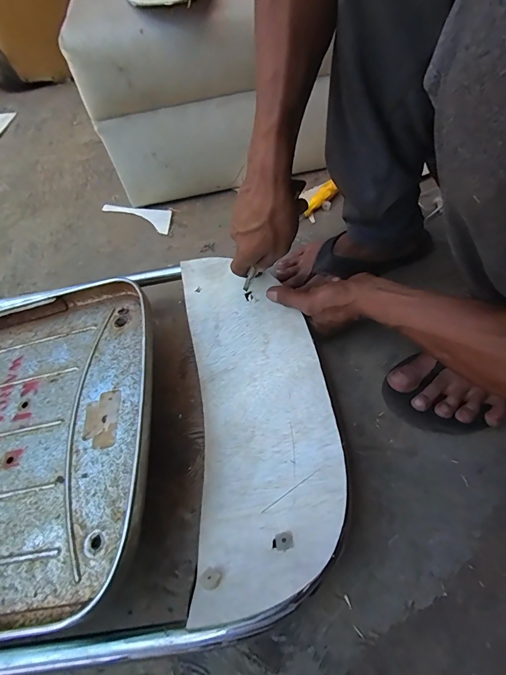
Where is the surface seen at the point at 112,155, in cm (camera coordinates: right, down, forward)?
(-25.0, -32.4, 63.5)

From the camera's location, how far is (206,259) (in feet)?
1.624

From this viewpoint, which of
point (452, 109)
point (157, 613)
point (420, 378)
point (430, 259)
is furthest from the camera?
point (430, 259)

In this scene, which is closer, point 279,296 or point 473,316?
point 473,316

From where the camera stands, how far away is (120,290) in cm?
50.0

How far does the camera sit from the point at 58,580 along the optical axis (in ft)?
1.040

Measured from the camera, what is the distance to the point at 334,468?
36.0cm

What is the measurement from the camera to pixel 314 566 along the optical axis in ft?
0.983

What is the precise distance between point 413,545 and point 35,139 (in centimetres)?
119.9

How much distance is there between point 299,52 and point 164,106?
1.219ft

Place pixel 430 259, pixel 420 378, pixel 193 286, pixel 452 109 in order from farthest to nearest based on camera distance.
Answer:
1. pixel 430 259
2. pixel 193 286
3. pixel 420 378
4. pixel 452 109

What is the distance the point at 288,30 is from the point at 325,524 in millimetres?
421

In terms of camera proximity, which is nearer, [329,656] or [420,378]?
[329,656]

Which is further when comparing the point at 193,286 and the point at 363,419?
the point at 193,286

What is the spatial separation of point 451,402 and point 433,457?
0.222ft

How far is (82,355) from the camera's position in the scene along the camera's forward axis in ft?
1.482

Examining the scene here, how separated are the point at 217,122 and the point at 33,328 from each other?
452mm

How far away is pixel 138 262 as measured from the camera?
2.113 feet

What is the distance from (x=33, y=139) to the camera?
949 mm

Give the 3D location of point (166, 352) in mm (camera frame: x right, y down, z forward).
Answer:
(-127, 22, 525)

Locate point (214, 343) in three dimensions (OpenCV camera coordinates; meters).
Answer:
(-0.052, 0.009, 0.483)

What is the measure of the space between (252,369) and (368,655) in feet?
0.988

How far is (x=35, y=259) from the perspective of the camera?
664 millimetres
